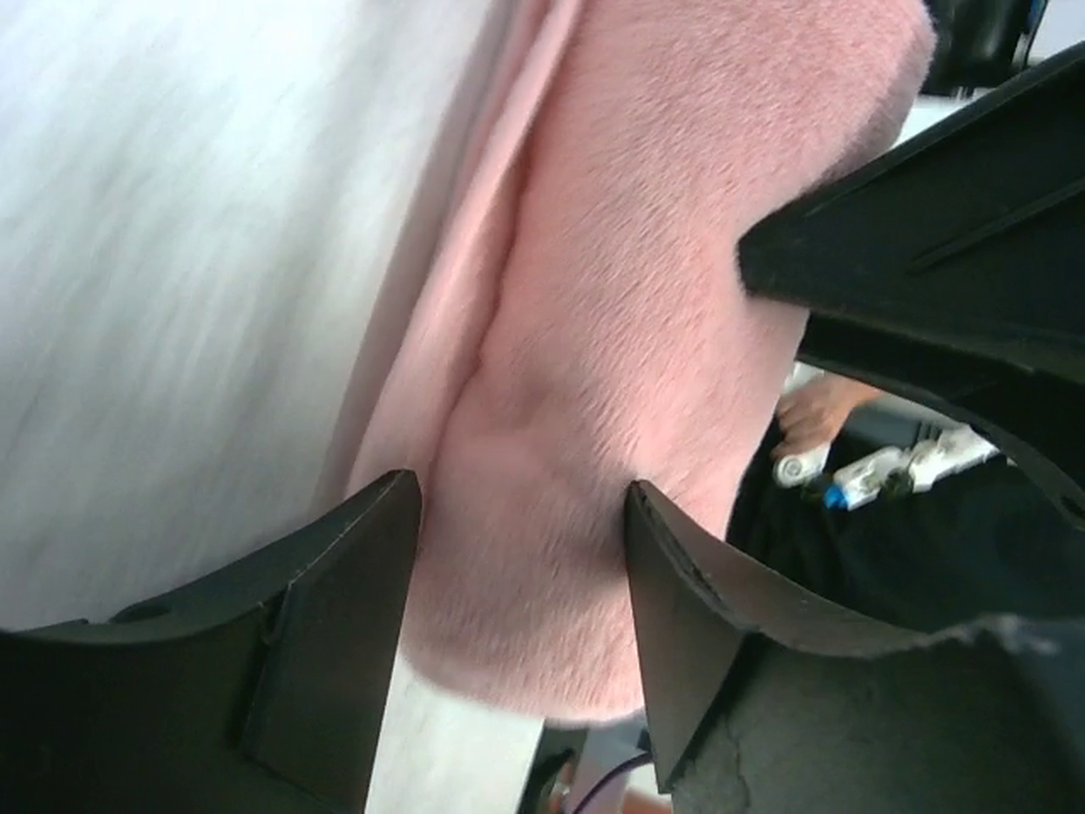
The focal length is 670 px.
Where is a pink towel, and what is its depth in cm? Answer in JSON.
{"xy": [589, 351], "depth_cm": 14.2}
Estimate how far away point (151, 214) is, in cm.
8.8
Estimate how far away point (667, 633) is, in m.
0.101
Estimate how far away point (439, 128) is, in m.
0.140
